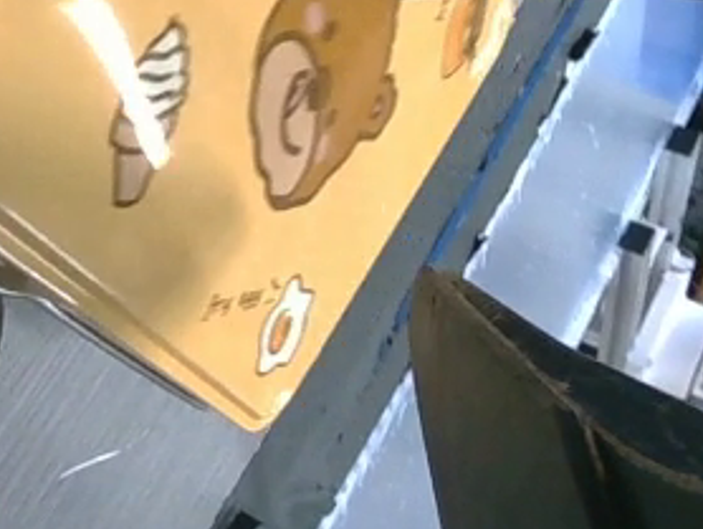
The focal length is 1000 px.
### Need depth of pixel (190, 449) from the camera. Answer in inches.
About 12.2in

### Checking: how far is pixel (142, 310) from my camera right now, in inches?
About 5.5in

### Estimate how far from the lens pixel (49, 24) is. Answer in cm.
About 10.1cm

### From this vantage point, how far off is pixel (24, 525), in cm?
About 24.2cm

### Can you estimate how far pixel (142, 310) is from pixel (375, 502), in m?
About 0.400m

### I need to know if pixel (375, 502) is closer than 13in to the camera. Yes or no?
No

